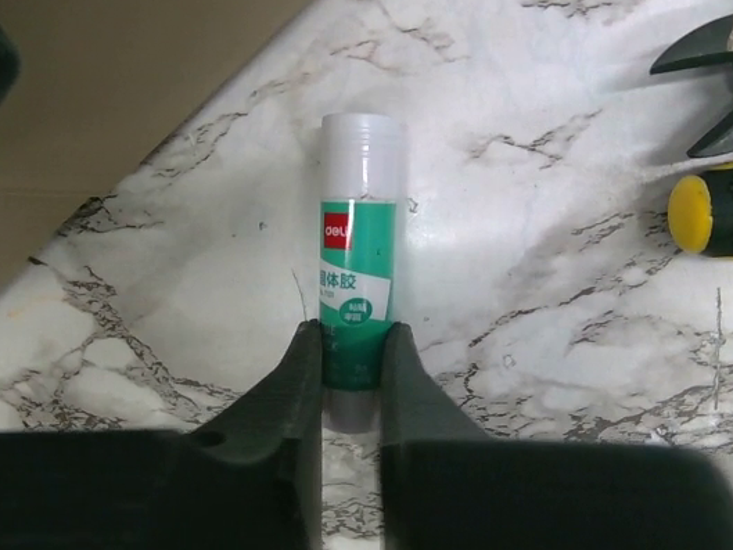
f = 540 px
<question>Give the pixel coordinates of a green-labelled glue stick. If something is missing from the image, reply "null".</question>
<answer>x=359, y=248</answer>
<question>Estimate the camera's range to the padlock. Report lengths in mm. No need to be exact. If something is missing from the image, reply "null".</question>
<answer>null</answer>
